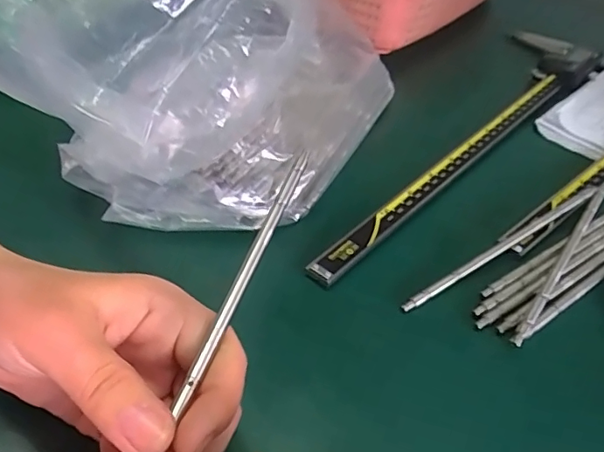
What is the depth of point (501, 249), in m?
0.301
